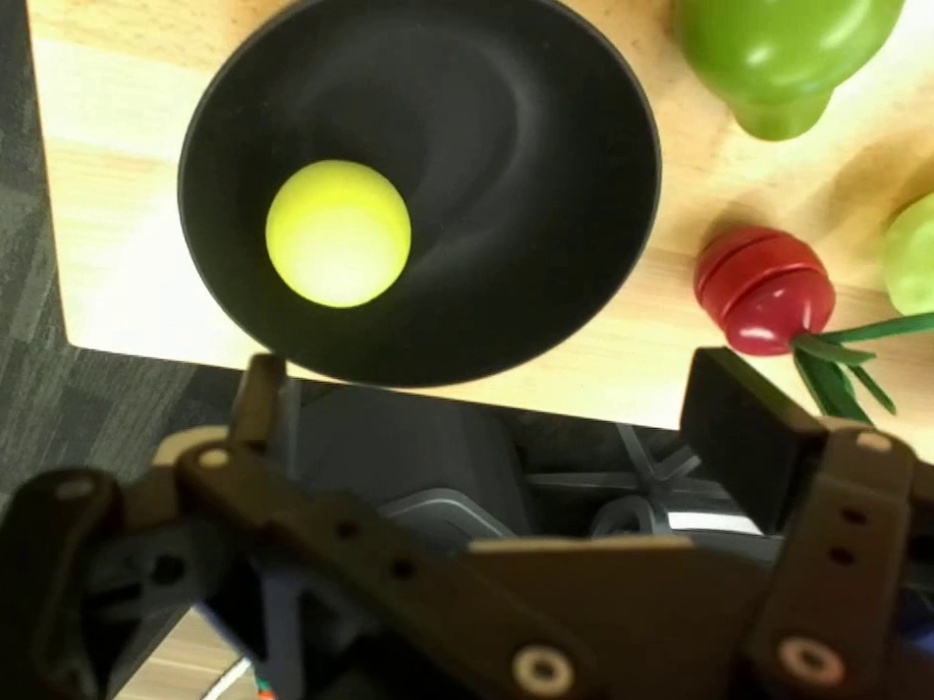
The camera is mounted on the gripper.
Prompt: Any idea how wide the ball at pixel (337, 233) is?
Response: Approximately 55 mm.

Prompt: How far back from the lens is the bowl at pixel (546, 207)?
Response: Its depth is about 299 mm.

Prompt: How far from the camera would you say the ball at pixel (337, 233) is?
Response: The camera is 263 mm from the ball at pixel (337, 233).

Prompt: distance the bowl at pixel (546, 207) and the ball at pixel (337, 233)
Response: It comes to 93 mm.

